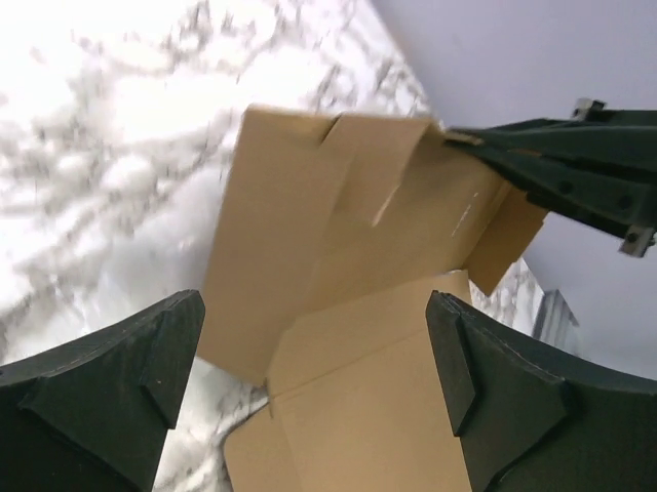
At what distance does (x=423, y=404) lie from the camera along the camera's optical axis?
430 mm

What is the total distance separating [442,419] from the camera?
0.443 metres

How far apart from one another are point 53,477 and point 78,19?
0.363 m

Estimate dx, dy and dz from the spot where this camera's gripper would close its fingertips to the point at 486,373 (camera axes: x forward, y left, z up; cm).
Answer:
(-5.1, -4.4, -1.1)

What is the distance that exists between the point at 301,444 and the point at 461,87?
0.583 m

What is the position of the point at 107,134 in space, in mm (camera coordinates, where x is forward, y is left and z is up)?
(306, 172, 89)

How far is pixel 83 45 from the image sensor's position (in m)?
0.313

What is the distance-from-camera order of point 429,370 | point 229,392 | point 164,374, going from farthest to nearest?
point 429,370 > point 229,392 > point 164,374

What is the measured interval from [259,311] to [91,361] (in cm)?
15.5

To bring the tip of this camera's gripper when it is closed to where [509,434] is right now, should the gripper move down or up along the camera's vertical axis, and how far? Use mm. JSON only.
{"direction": "down", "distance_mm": 20}

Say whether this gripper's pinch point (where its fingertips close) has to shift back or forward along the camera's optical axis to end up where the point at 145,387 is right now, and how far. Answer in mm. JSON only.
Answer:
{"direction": "back", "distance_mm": 43}

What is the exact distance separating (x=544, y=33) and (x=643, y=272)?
424mm

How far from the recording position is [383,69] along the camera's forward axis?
1.951 feet

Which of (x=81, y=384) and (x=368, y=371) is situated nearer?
(x=81, y=384)

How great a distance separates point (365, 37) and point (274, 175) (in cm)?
47.6

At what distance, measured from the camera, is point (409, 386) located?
1.391 feet

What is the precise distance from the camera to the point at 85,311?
0.265 meters

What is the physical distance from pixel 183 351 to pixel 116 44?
12.34 inches

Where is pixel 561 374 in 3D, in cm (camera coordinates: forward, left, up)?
(7.3, -4.2, -2.3)

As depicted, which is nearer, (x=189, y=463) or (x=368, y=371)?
(x=189, y=463)

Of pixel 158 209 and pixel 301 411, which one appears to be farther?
pixel 301 411

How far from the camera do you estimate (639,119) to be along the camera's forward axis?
0.231 m

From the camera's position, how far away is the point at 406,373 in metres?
0.425

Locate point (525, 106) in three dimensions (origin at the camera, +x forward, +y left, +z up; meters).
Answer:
(0.619, -0.300, 0.225)

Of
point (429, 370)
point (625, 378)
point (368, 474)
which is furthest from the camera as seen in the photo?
point (429, 370)

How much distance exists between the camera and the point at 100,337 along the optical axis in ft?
0.318

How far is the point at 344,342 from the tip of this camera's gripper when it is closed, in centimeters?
24.5
